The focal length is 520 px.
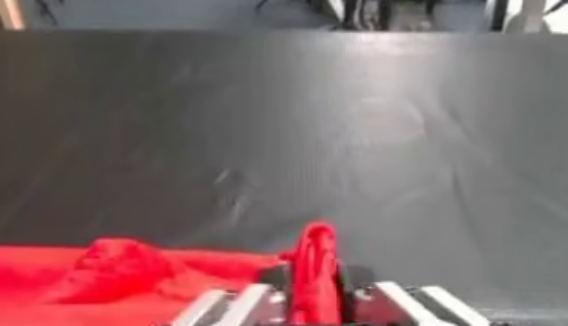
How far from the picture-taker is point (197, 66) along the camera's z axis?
0.439 meters

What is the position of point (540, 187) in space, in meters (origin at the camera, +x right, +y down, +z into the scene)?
(0.146, 0.014, 0.291)

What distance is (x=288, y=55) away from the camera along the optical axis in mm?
455

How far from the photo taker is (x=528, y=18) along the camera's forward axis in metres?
1.469

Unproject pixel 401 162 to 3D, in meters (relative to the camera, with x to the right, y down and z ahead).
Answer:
(0.071, -0.001, 0.313)

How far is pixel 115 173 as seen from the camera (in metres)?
0.309

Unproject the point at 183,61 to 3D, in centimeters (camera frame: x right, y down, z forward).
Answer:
(-8.7, -8.7, 44.6)

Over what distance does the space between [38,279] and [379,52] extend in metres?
0.339

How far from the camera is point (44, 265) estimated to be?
22.4 centimetres

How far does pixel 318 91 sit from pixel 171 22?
285.0 centimetres

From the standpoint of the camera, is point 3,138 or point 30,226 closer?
point 30,226

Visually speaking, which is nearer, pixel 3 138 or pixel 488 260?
pixel 488 260

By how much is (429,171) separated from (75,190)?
8.10 inches

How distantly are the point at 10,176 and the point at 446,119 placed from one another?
0.931ft

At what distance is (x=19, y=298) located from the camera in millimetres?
216

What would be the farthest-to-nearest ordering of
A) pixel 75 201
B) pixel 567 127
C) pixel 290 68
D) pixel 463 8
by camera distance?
pixel 463 8, pixel 290 68, pixel 567 127, pixel 75 201

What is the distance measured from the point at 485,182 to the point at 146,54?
1.031 feet

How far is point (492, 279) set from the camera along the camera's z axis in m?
0.234

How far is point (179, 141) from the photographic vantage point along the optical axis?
339mm

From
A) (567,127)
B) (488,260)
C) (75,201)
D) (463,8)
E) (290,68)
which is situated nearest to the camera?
(488,260)

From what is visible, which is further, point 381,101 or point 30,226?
point 381,101

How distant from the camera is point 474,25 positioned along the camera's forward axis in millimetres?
2871

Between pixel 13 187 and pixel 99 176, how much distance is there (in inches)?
1.91
